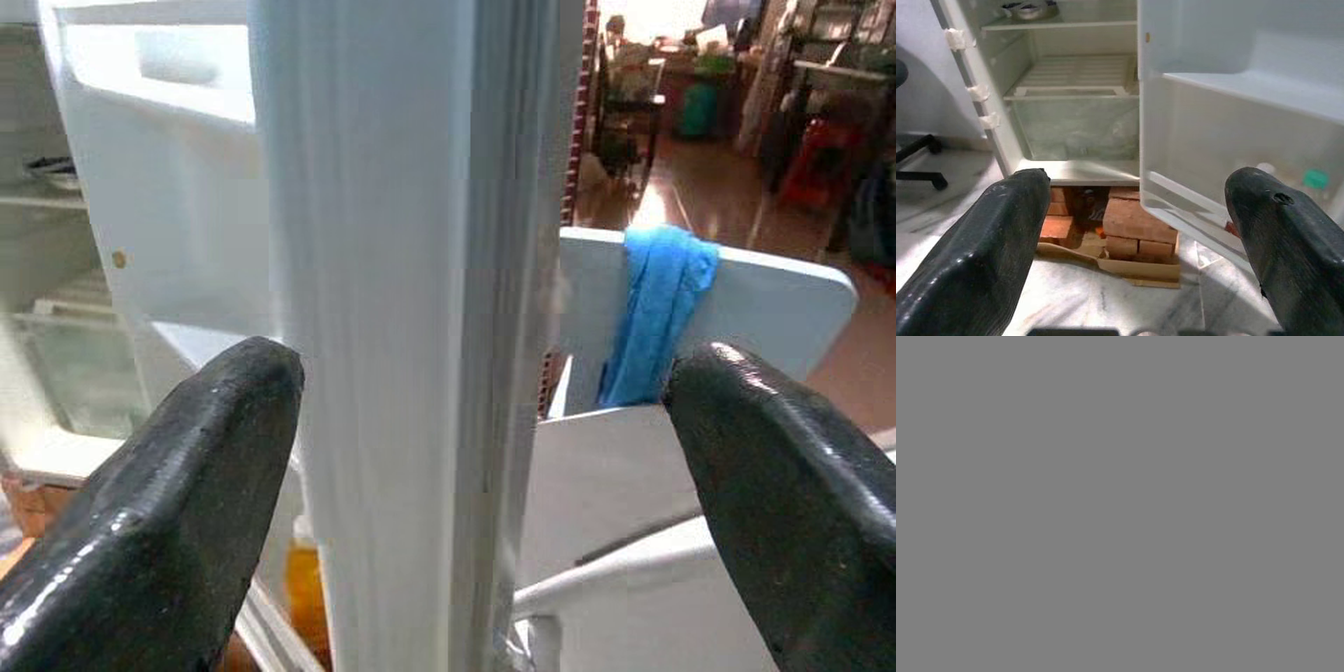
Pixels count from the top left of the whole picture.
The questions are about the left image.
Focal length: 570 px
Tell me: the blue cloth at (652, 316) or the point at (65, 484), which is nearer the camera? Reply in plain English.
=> From the camera's viewpoint, the closer of the blue cloth at (652, 316) and the point at (65, 484) is the blue cloth at (652, 316).
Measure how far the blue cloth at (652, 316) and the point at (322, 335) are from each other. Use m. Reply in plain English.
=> The point at (322, 335) lies at a distance from the blue cloth at (652, 316) of about 0.553 m.
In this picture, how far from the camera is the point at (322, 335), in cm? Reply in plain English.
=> Relative to the camera, the point at (322, 335) sits at a depth of 24.7 cm.
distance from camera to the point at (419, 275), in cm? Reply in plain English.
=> In this image, the depth of the point at (419, 275) is roughly 26.1 cm.
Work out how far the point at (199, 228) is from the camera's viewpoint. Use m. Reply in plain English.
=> The point at (199, 228) lies at roughly 0.512 m from the camera.
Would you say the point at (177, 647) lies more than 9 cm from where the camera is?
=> no
